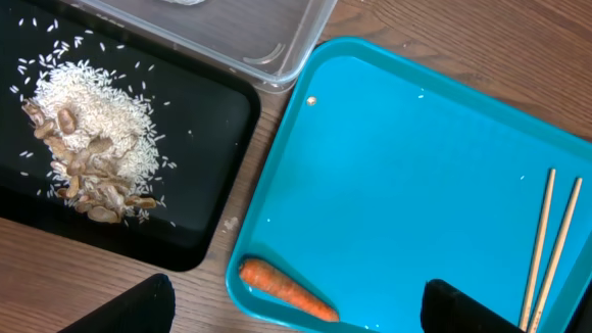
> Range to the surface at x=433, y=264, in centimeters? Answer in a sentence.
The surface at x=433, y=264 is at a depth of 37.5 cm.
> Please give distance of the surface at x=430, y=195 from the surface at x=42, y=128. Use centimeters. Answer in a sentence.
As the crow flies, the surface at x=430, y=195 to the surface at x=42, y=128 is 39.0 cm.
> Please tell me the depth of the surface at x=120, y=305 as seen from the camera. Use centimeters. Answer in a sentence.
Looking through the camera, the surface at x=120, y=305 is about 7.1 cm away.
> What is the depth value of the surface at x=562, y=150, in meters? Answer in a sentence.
From the lens, the surface at x=562, y=150 is about 0.372 m away.
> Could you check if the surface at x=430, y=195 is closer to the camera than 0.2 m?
nope
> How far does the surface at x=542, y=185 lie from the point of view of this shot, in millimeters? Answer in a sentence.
The range from the camera to the surface at x=542, y=185 is 375 mm.
